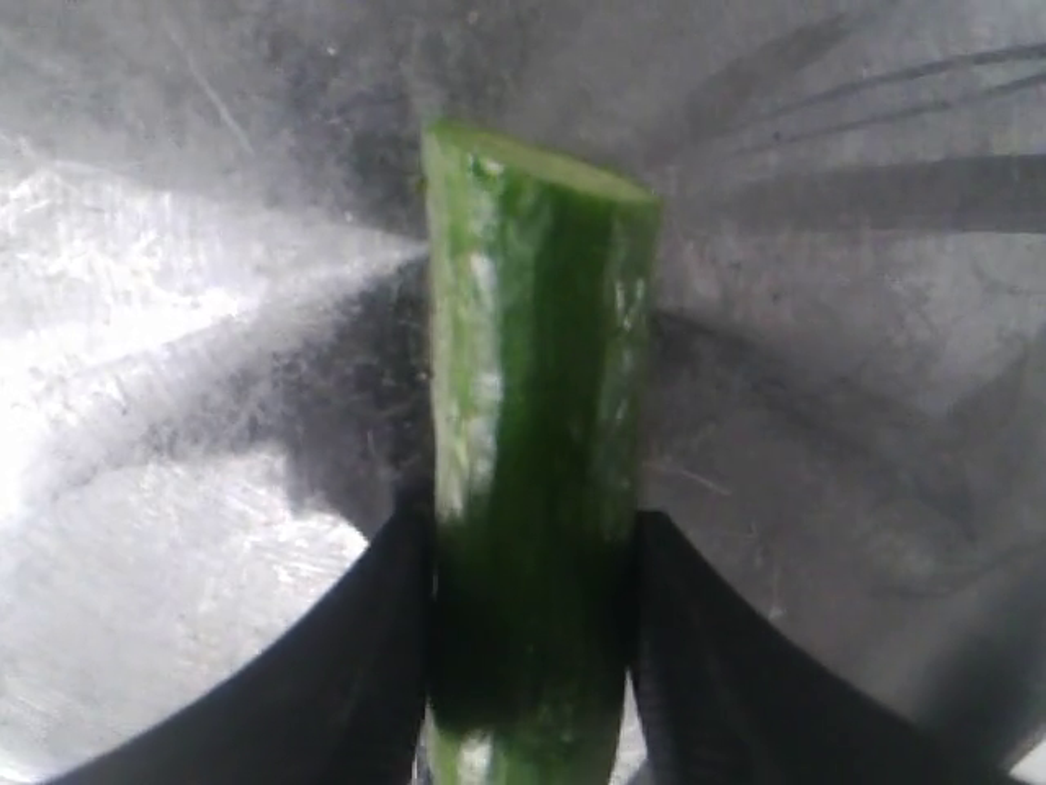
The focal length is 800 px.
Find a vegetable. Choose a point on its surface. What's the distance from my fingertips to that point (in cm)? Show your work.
Where the fingertips would meet: pixel (531, 571), depth ≈ 12.0 cm
Vegetable: pixel (543, 236), depth ≈ 8.7 cm
Forward = object depth − fingertip depth = 8.7 − 12.0 = -3.3 cm
Right of the fingertips ≈ 0.1 cm
Down from the fingertips ≈ -4.5 cm
Straight-line distance = √(forward² + right² + down²) = √((-3.3)² + 0.1² + (-4.5)²) = 5.6 cm
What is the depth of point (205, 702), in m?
0.071
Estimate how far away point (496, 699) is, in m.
0.101
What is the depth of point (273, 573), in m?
0.111
